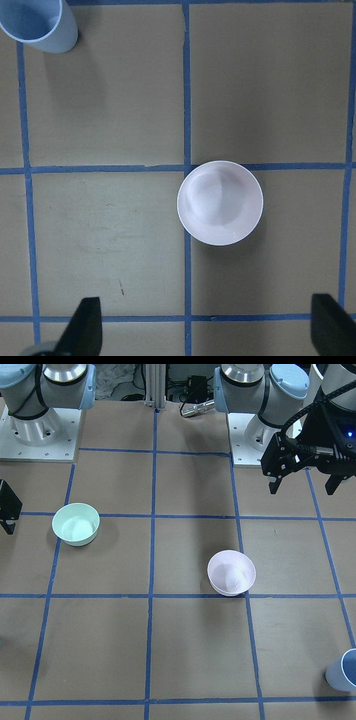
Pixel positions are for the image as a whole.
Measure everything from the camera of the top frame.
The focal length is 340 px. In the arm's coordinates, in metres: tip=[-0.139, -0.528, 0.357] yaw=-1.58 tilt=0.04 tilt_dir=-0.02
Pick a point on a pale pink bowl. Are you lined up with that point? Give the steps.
Pale pink bowl: pixel (219, 202)
Going straight down, the gripper lands at: (187, 201)
Error right in the image ≈ 0.049 m
Error up in the image ≈ -0.004 m
Image right, in the arm's axes = (cos(yaw), sin(yaw)) = (cos(-1.58), sin(-1.58)) = (-0.009, -1.000)
Image up, in the arm's axes = (-sin(yaw), cos(yaw)) = (1.000, -0.009)
Move = error right * image right + error up * image up = 0.049 * (-0.009, -1.000) + (-0.004) * (1.000, -0.009) = (-0.004, -0.049) m
Target = tip + move = (-0.139, -0.528) + (-0.004, -0.049) = (-0.143, -0.577) m
Distance to move = sqrt((-0.004)^2 + (-0.049)^2) = 0.049 m
Lined up (within 0.02 m)? 0.049 >= 0.02, so no
